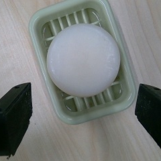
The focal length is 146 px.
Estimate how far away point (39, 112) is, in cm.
18.3
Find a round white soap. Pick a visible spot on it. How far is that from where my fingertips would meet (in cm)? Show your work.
Where the fingertips would meet: pixel (81, 89), depth ≈ 11.2 cm
Round white soap: pixel (83, 60), depth ≈ 12.1 cm
Forward = object depth − fingertip depth = 12.1 − 11.2 = 0.9 cm
Right of the fingertips ≈ 0.3 cm
Down from the fingertips ≈ -2.3 cm
Total distance = √(forward² + right² + down²) = √(0.9² + 0.3² + (-2.3)²) = 2.5 cm
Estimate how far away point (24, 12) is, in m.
0.179
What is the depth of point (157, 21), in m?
0.170
